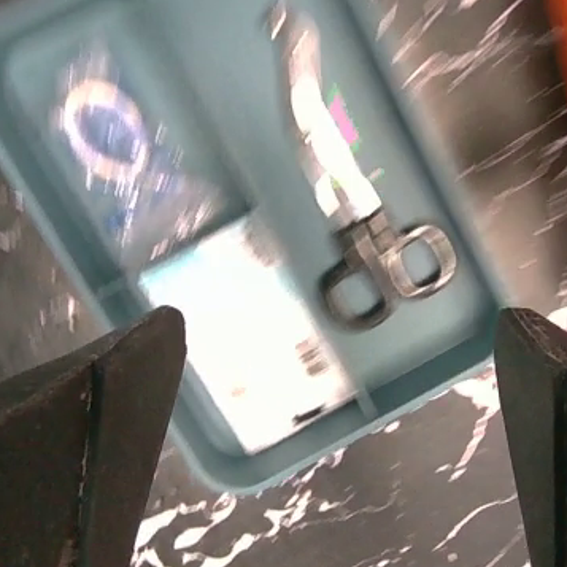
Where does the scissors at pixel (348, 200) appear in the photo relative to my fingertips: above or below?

Above

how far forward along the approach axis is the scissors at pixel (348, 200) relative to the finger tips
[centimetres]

11.3

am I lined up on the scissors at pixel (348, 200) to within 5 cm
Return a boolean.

False

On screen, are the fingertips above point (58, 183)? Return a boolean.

False

